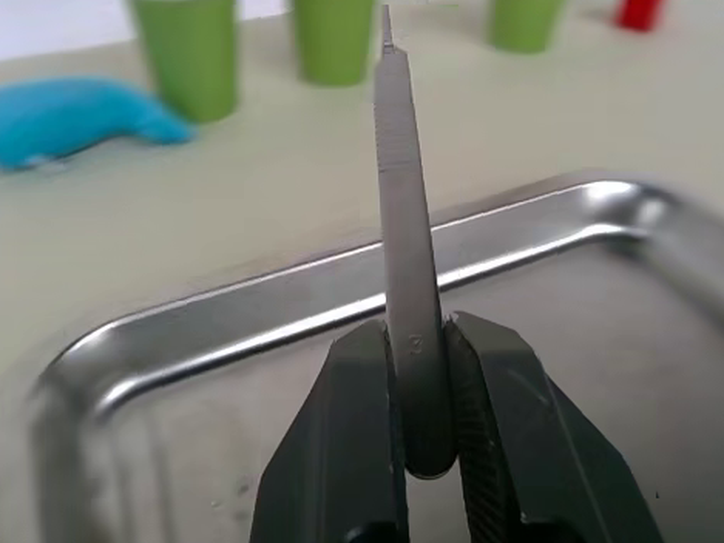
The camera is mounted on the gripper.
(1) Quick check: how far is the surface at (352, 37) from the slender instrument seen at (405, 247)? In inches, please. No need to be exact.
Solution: Approx. 15in
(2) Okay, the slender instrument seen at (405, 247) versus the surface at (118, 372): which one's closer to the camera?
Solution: The slender instrument seen at (405, 247)
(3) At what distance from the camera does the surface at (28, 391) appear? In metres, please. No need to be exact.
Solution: Approx. 0.21m
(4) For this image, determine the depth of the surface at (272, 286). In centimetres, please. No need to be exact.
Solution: Approx. 25cm
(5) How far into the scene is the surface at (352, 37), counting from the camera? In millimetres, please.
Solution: Approx. 436mm
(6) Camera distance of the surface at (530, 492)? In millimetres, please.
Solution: Approx. 61mm
